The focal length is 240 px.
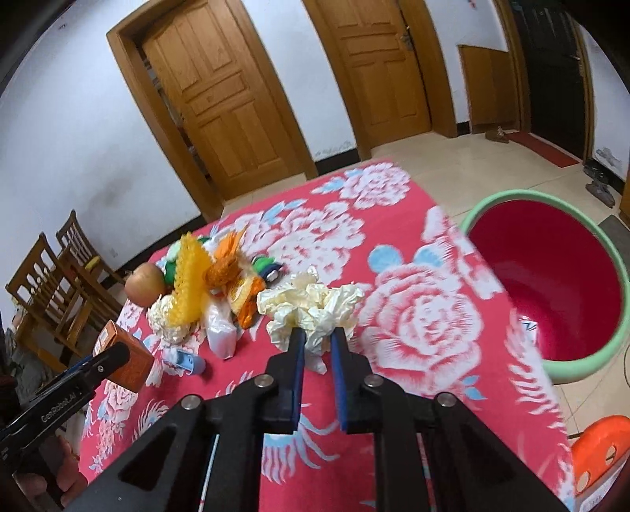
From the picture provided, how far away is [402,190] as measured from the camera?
0.30 m

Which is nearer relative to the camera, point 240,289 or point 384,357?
point 384,357

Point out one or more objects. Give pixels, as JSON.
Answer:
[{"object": "orange stool", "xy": [598, 445]}, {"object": "crumpled cream paper wad", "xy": [310, 305]}]

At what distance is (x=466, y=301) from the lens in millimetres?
164

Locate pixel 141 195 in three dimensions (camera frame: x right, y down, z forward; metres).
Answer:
(-1.426, -0.638, 1.526)

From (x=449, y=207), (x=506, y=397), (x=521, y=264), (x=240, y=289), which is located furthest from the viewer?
(x=449, y=207)

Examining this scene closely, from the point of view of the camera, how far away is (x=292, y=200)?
0.38 m

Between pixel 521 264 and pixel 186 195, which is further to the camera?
pixel 186 195

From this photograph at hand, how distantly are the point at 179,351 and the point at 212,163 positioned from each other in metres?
2.07

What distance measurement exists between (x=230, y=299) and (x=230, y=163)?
1993 mm

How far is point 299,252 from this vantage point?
0.28m

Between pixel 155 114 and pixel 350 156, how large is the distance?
1.54 metres

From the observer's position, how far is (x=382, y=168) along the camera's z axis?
14.22 inches

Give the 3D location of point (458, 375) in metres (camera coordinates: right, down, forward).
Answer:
(0.095, 0.068, 0.130)

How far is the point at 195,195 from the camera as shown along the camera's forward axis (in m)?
1.68

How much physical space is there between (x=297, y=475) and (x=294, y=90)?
5.960ft

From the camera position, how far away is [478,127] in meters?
1.57

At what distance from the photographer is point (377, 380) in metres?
0.08
